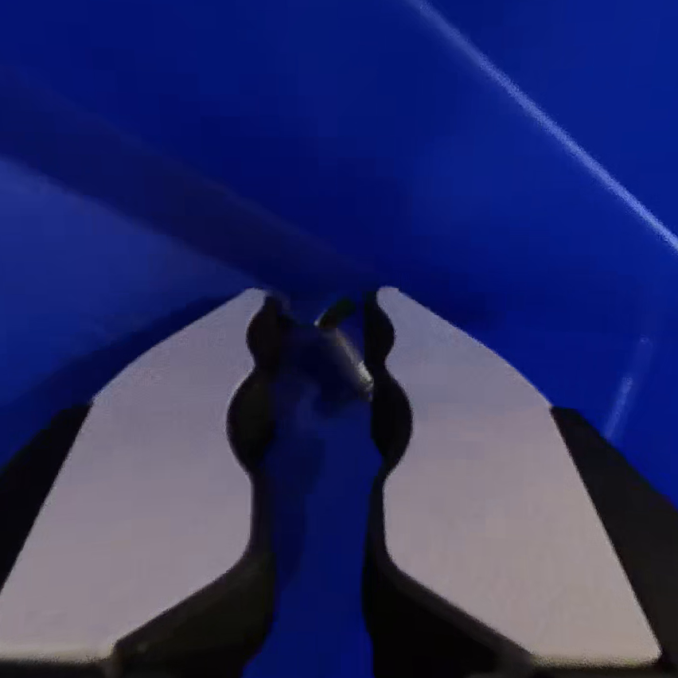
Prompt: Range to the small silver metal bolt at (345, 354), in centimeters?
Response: 14.8 centimeters

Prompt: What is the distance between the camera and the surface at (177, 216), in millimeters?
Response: 132 millimeters

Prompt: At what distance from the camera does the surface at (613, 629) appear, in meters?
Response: 0.065 meters

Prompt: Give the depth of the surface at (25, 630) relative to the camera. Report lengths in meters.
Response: 0.063 meters

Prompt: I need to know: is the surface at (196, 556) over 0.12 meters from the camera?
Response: no

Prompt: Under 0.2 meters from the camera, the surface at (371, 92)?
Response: yes

